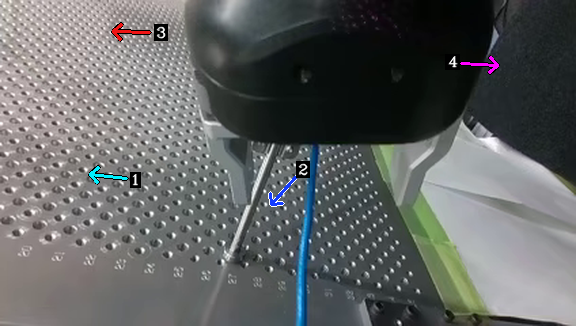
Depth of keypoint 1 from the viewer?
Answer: Depth: 35.0 centimeters.
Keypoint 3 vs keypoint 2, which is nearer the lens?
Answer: Keypoint 2, it seems.
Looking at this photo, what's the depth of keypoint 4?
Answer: Depth: 86.4 centimeters.
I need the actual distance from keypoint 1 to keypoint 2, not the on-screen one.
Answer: About 16.1 centimeters.
